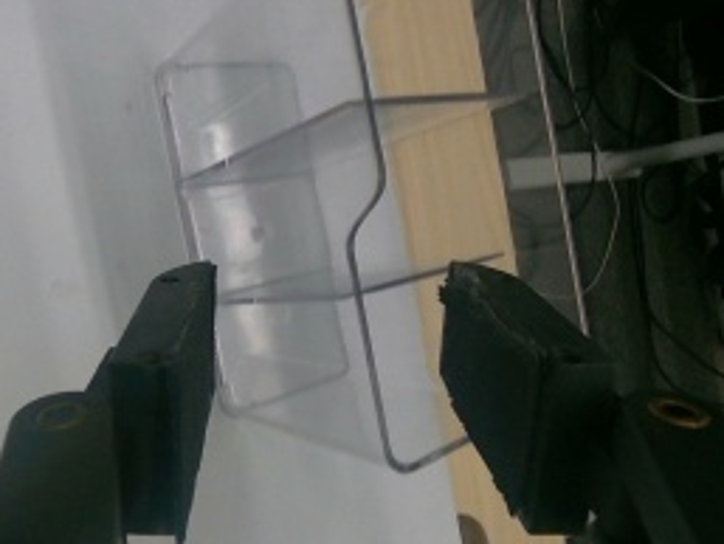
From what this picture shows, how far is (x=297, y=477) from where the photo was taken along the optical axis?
227 mm

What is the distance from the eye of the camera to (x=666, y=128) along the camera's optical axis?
1.607 m

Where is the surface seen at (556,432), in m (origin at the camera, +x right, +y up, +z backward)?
(0.023, -0.019, -0.077)

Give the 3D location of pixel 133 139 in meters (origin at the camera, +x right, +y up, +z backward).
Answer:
(-0.076, 0.044, -0.195)

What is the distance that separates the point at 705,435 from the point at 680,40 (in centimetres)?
175.4

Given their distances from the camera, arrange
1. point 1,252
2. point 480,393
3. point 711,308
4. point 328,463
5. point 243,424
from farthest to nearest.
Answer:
point 711,308 → point 328,463 → point 243,424 → point 1,252 → point 480,393

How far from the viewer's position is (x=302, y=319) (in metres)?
0.175

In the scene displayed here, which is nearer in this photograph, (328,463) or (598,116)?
(328,463)

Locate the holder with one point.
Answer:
(300, 277)

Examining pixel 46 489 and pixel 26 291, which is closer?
pixel 46 489

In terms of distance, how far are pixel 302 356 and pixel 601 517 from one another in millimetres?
110

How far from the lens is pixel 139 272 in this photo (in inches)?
7.62

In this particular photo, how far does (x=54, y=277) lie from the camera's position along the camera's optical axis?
177mm

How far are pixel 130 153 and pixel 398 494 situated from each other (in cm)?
17.1

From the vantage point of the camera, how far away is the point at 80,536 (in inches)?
1.94

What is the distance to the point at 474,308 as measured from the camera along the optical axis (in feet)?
0.308

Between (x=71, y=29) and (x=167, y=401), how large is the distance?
0.532 feet

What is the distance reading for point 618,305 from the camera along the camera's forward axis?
159.8 cm
